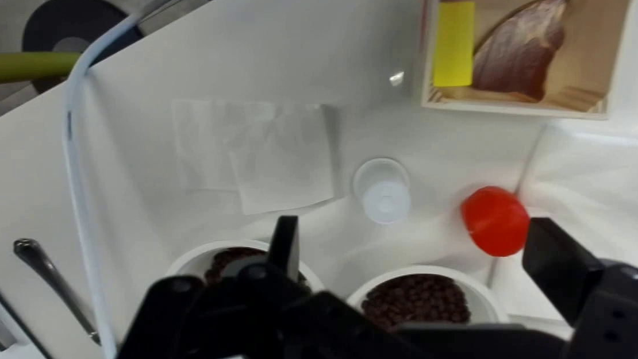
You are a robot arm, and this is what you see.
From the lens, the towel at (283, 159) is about 15 in away.
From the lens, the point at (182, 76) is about 14 in away.
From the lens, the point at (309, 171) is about 15 in away.
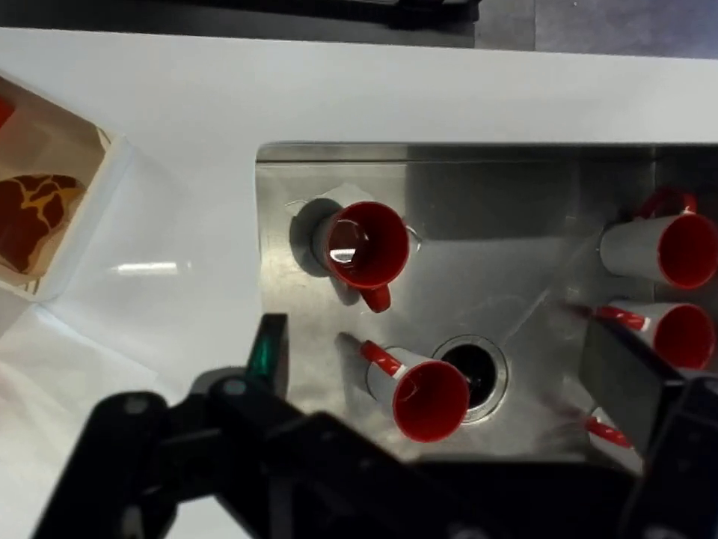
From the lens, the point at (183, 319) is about 18 in away.
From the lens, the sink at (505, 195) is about 28 in away.
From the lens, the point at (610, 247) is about 29 in away.
